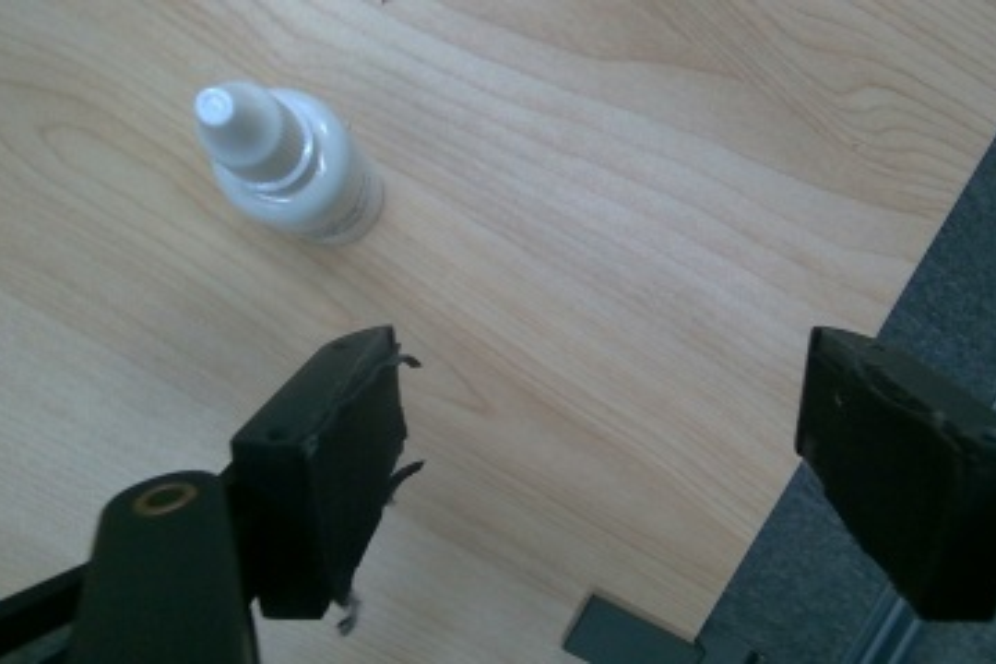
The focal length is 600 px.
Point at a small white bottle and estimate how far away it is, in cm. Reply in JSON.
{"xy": [294, 172], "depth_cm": 12.3}
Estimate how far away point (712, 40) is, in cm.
19.2
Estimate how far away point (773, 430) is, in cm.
20.1
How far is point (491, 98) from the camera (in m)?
0.185
